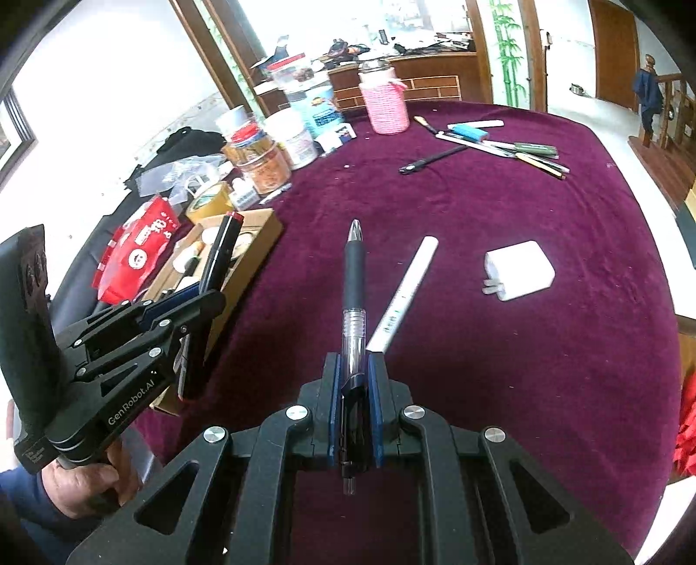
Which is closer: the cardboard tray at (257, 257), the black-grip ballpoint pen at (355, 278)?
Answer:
The black-grip ballpoint pen
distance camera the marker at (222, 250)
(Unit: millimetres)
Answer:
About 167 mm
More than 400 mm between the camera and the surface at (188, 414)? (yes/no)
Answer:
No
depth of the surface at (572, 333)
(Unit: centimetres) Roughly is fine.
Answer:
About 18 cm
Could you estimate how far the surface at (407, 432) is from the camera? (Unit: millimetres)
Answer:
About 72 mm
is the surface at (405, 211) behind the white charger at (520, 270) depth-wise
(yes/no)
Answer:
Yes
